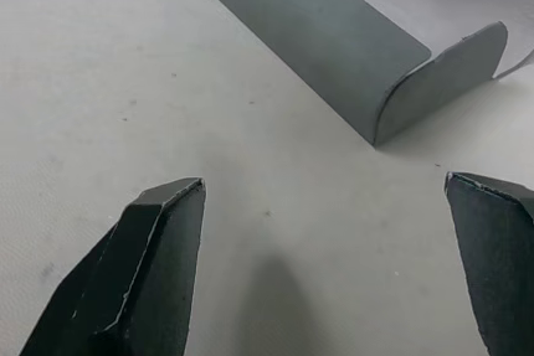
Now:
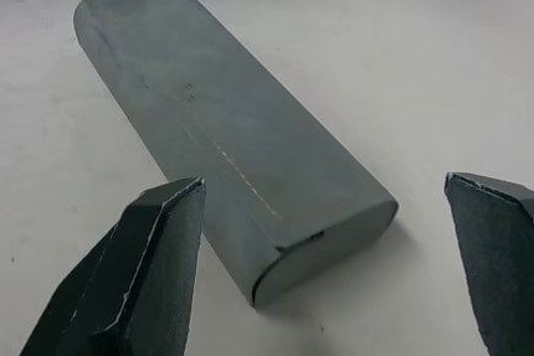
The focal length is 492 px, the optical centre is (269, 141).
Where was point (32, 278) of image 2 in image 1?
[123, 154]
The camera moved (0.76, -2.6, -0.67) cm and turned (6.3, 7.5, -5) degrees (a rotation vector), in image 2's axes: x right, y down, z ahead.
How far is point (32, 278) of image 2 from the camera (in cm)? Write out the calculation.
Same point in image 1: (123, 154)
Lens distortion: small
Corrected for the turn = (123, 154) rotated by (-6.3, -7.5, 5) degrees = (45, 194)
Shift in y = 194 - 278 = -84 px
Pixels from centre = 194 - 141 = 53 px
Depth = (focal length * move down - pixels from centre * move ahead) / shift = (492 * (-2.6) - 53 * (-0.67)) / (-84) = (-1279.2 - (-35.51)) / (-84) = -1243.69 / (-84) = 14.8 cm
